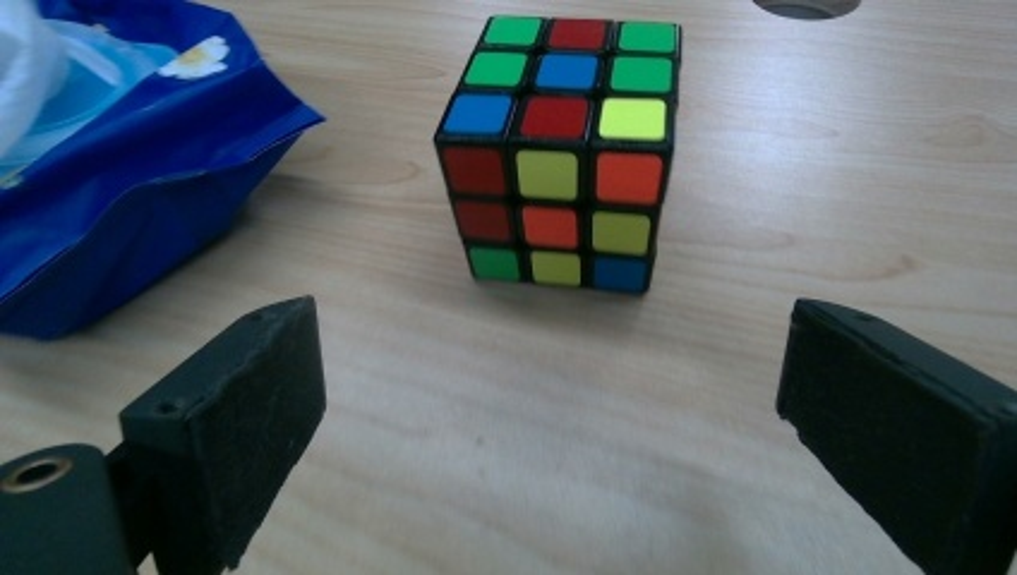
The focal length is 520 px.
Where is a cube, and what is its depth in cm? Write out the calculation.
Pixel: (557, 149)
Edges: (434, 137), (671, 160)
Span in the image = √((671 - 434)² + (160 - 137)²) = 238 px
Real span ≈ 5.6 cm
Distance from the camera = focal length × real span / span in the image = 520 × 5.6 / 238 = 12.2 cm
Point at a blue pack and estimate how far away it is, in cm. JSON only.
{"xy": [133, 180], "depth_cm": 15.9}
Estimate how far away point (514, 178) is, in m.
0.131
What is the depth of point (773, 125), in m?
0.201
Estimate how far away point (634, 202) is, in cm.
13.0
